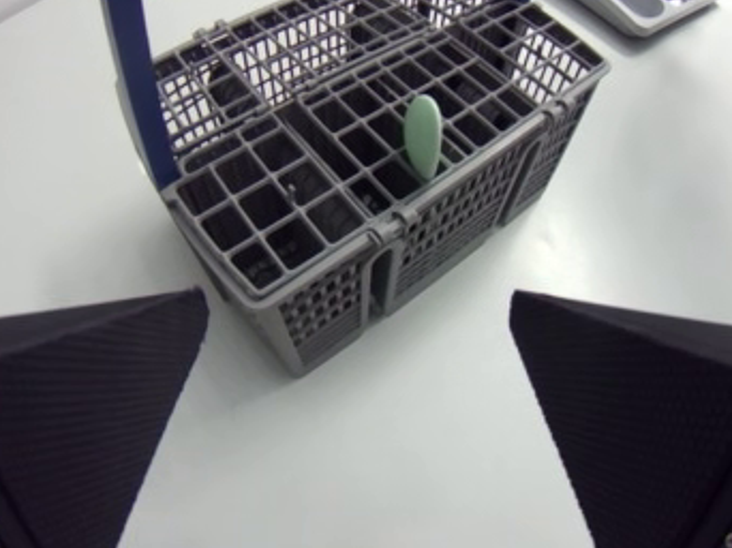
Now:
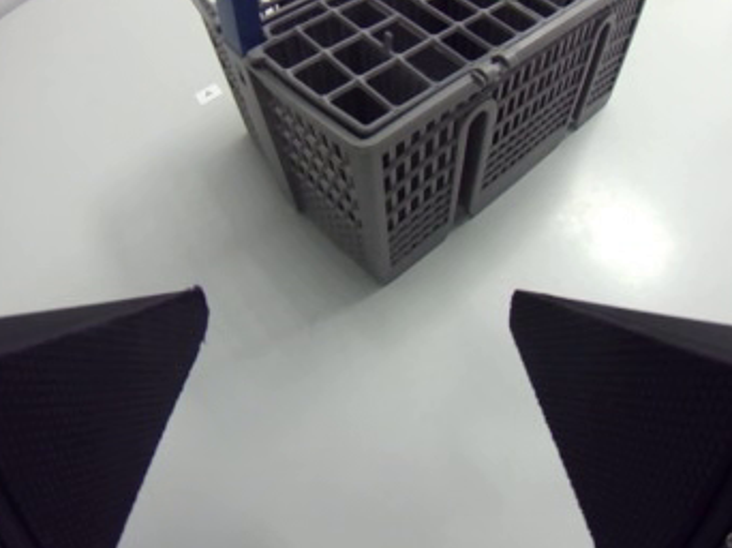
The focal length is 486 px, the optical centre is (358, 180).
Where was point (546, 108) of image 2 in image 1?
[466, 223]
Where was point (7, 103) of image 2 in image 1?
out of view
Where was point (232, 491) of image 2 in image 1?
[161, 547]
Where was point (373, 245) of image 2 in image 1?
[285, 351]
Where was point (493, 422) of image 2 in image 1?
[392, 509]
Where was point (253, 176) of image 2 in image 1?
[187, 257]
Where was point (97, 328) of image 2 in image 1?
on the gripper
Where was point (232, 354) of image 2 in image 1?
hidden
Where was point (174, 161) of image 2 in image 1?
[115, 233]
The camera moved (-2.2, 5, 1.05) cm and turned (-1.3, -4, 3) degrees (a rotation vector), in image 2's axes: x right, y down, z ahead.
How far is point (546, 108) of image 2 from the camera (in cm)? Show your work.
In image 1: (466, 223)
Lens distortion: too large to triangulate
Estimated depth ≈ 22.8 cm
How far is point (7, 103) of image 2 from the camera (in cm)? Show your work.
In image 1: out of view, so can't triangulate
Estimated depth ≈ 36.9 cm
